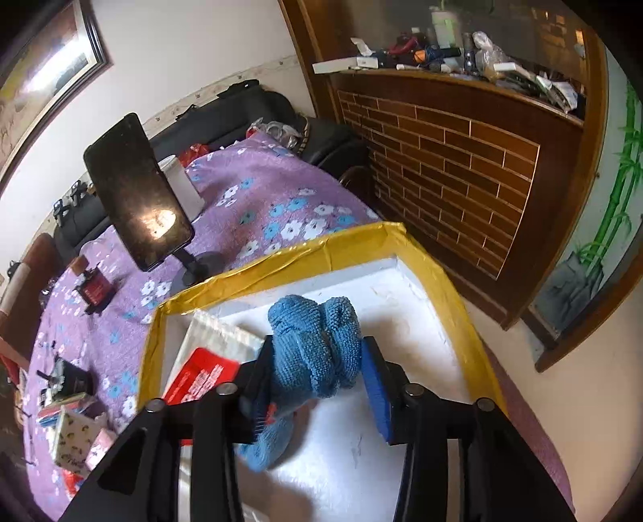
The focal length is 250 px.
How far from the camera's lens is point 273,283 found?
0.641ft

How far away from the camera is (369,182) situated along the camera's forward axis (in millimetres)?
1128

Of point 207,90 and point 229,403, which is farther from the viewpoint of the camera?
point 207,90

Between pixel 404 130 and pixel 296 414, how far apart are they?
887mm

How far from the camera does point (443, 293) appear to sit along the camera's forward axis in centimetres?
12.9

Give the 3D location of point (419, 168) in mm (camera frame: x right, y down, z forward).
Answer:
(364, -392, 768)

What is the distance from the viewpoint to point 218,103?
111.1cm

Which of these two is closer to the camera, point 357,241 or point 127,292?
point 357,241

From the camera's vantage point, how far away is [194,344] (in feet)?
0.556

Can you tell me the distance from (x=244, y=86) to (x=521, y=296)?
1758mm

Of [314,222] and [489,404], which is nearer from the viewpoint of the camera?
[489,404]

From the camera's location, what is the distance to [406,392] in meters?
0.072

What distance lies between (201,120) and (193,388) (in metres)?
1.498

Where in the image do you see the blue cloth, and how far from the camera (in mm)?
[318, 341], 103 mm

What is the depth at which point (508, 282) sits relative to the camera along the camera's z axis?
26.61 inches

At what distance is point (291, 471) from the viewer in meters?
0.121

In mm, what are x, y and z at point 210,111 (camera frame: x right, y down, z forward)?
(-628, -975, 1105)

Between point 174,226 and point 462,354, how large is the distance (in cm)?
26.0
